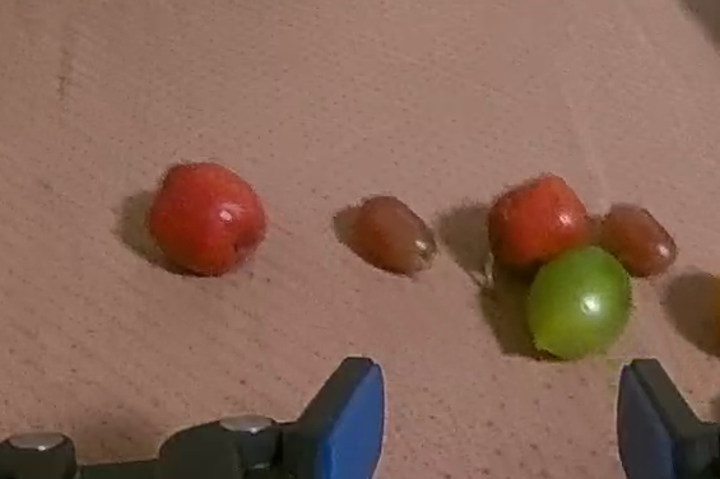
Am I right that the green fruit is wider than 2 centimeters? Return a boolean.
True
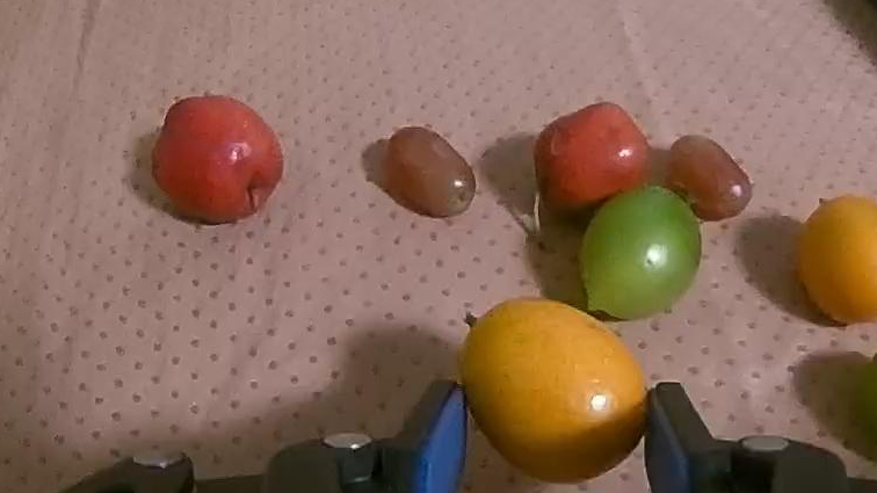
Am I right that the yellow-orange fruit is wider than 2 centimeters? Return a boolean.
True
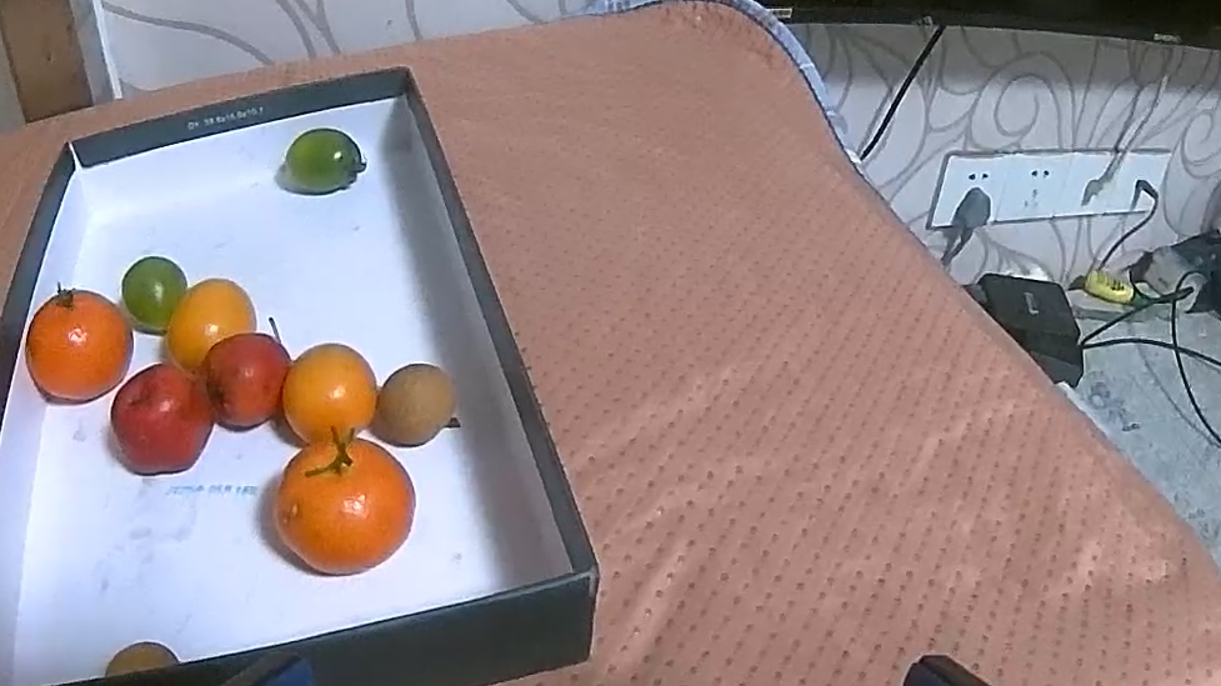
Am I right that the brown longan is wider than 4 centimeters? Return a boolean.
False
